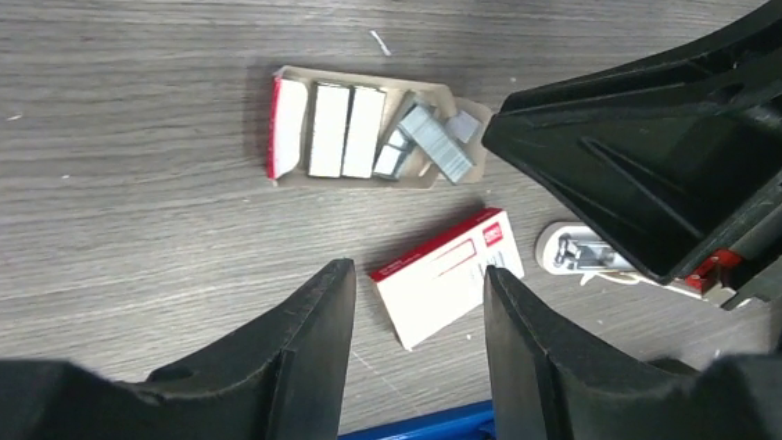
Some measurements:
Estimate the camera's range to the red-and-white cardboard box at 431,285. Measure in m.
Roughly 0.239 m from the viewpoint.

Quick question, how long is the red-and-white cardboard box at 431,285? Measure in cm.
Best guess, 6.7 cm.

